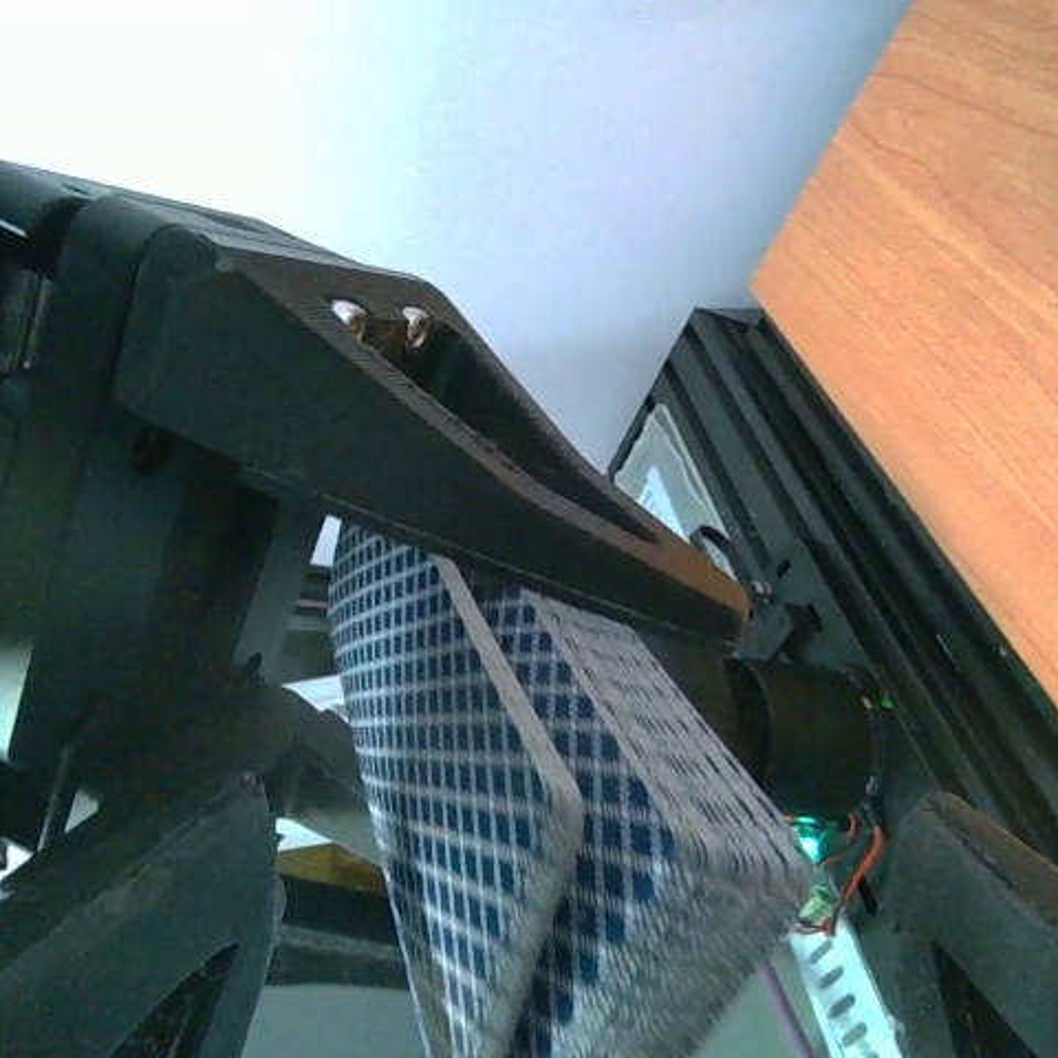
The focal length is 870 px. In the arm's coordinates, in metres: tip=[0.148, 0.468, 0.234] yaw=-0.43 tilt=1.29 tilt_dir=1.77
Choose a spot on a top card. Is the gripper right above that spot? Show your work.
Top card: at (439, 752)
Spot straight below the gripper: (592, 833)
Gap right in the picture: about 0.001 m
Gap up in the picture: about 0.007 m
Picture right, in the arm's axes = (cos(yaw), sin(yaw)) = (cos(-0.43), sin(-0.43)) = (0.909, -0.417)
Picture up, in the arm's axes = (-sin(yaw), cos(yaw)) = (0.417, 0.909)
Move = gap right * picture right + gap up * picture up = 0.001 * (0.909, -0.417) + 0.007 * (0.417, 0.909) = (0.004, 0.006) m
New position = tip + move = (0.148, 0.468) + (0.004, 0.006) = (0.152, 0.474) m
Length of the move = sqrt(0.004^2 + 0.006^2) = 0.007 m
Lined up (within 0.02 m)? 0.007 < 0.02, so yes
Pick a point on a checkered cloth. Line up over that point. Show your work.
Checkered cloth: at (693, 862)
Spot straight below the gripper: (592, 833)
Gap right in the picture: about 0.031 m
Gap up in the picture: about -0.005 m
Picture right, in the arm's axes = (cos(yaw), sin(yaw)) = (cos(-0.43), sin(-0.43)) = (0.909, -0.417)
Picture up, in the arm's axes = (-sin(yaw), cos(yaw)) = (0.417, 0.909)
Move = gap right * picture right + gap up * picture up = 0.031 * (0.909, -0.417) + (-0.005) * (0.417, 0.909) = (0.026, -0.017) m
New position = tip + move = (0.148, 0.468) + (0.026, -0.017) = (0.174, 0.451) m
Length of the move = sqrt(0.026^2 + (-0.017)^2) = 0.031 m
Lined up before the move (within 0.02 m)? 0.031 >= 0.02, so no
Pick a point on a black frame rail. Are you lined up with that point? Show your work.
Black frame rail: at (847, 598)
Spot straight below the gripper: (592, 833)
Gap right in the picture: about -0.187 m, ignoring height (the point only appears right of the landing spot because of the viewpoint)
Gap up in the picture: about 0.125 m
Picture right, in the arm's axes = (cos(yaw), sin(yaw)) = (cos(-0.43), sin(-0.43)) = (0.909, -0.417)
Picture up, in the arm's axes = (-sin(yaw), cos(yaw)) = (0.417, 0.909)
Move = gap right * picture right + gap up * picture up = -0.187 * (0.909, -0.417) + 0.125 * (0.417, 0.909) = (-0.118, 0.192) m
New position = tip + move = (0.148, 0.468) + (-0.118, 0.192) = (0.030, 0.660) m
Length of the move = sqrt((-0.118)^2 + 0.192^2) = 0.225 m
Lined up (within 0.02 m)? 0.225 >= 0.02, so no
